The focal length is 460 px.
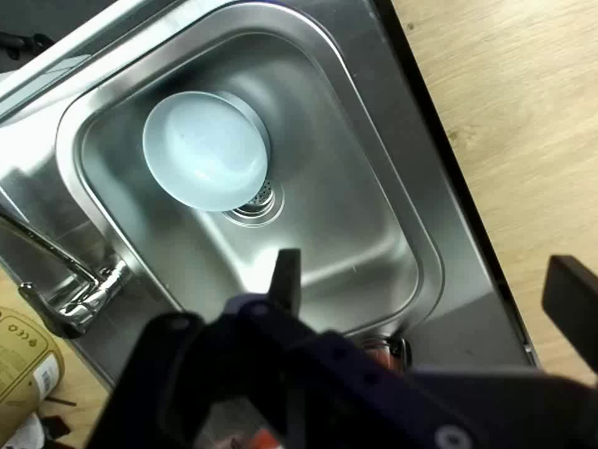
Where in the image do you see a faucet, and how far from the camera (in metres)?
(18,228), 0.578 metres

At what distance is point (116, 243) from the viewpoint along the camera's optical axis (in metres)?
0.639

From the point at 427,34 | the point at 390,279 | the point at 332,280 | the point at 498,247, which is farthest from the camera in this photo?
the point at 332,280

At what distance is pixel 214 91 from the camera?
64.9 cm

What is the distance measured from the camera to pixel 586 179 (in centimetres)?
48.8

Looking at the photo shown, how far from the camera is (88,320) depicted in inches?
23.82

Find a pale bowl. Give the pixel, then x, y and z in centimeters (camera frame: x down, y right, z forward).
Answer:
(205, 153), at (-11.0, -14.2, 71.2)

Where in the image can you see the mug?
[383, 353]

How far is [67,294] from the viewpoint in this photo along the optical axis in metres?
0.631

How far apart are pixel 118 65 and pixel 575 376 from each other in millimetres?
693

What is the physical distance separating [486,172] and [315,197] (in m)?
0.282

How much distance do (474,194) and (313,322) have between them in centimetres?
36.1

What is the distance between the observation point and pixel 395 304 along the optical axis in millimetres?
625

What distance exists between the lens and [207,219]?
0.774 m

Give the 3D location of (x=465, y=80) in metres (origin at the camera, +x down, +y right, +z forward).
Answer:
(-0.150, 0.174, 0.468)

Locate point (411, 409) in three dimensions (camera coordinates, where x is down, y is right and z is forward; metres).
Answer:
(0.030, 0.018, 0.073)

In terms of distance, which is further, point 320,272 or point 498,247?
point 320,272

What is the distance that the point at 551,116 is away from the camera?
0.467m

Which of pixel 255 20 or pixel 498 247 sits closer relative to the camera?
pixel 255 20

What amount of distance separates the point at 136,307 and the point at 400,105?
470mm
